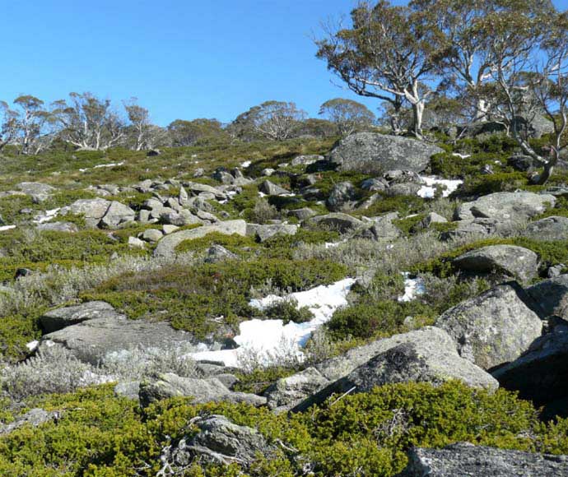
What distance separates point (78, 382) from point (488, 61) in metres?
21.3

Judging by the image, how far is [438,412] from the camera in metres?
3.33

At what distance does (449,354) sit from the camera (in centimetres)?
426

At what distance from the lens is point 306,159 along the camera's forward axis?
29078 mm

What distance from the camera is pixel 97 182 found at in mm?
30031

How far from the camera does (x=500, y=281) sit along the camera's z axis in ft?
25.1

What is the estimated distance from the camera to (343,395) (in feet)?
11.9

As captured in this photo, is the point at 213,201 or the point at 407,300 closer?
the point at 407,300

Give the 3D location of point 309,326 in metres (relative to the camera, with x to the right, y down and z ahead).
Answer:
(0.43, 1.46, 7.36)

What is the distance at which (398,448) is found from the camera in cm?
314

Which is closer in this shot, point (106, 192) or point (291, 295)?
point (291, 295)

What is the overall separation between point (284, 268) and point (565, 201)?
10528 mm

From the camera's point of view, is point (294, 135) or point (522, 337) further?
point (294, 135)

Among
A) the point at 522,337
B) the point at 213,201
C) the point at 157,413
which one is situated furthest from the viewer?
the point at 213,201

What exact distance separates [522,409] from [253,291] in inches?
212

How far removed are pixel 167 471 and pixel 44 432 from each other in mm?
1740

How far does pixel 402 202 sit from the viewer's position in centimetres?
1800

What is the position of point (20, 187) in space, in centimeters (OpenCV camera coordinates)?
(-1494, -292, 2539)

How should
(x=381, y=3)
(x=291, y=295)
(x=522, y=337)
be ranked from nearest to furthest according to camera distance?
1. (x=522, y=337)
2. (x=291, y=295)
3. (x=381, y=3)

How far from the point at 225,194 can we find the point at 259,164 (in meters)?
8.43

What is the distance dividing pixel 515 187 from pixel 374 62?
14.6 metres

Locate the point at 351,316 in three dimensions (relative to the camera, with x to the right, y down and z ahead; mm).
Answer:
(1031, 1196, 6871)

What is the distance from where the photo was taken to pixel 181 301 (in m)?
8.08
